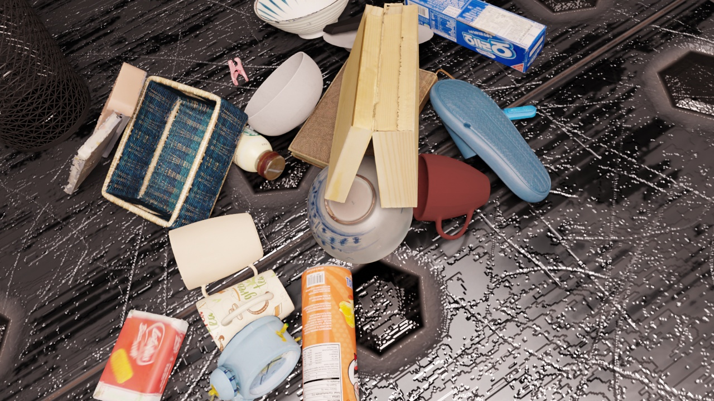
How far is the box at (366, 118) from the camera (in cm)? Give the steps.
Endpoints: (387, 3), (382, 207)
Actual span ≈ 25.4 cm
Span in the image = √((387 - 382)² + (207 - 3)²) = 204 px
Focal length ≈ 510 px
Distance from the camera = focal length × actual span / span in the image = 510 × 25.4 / 204 = 63.5 cm
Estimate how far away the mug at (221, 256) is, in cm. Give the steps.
Endpoints: (176, 262), (258, 234)
Actual span ≈ 11.3 cm
Span in the image = √((258 - 176)² + (262 - 234)²) = 87 px
Distance from the camera = focal length × actual span / span in the image = 510 × 11.3 / 87 = 66.2 cm
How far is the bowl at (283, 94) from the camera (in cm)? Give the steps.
Endpoints: (317, 65), (253, 129)
Actual span ≈ 13.5 cm
Span in the image = √((317 - 253)² + (129 - 65)²) = 91 px
Distance from the camera = focal length × actual span / span in the image = 510 × 13.5 / 91 = 75.7 cm
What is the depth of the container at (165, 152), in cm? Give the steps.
Endpoints: (205, 90), (151, 221)
Actual span ≈ 20.0 cm
Span in the image = √((205 - 151)² + (221 - 90)²) = 142 px
Distance from the camera = focal length × actual span / span in the image = 510 × 20.0 / 142 = 71.8 cm
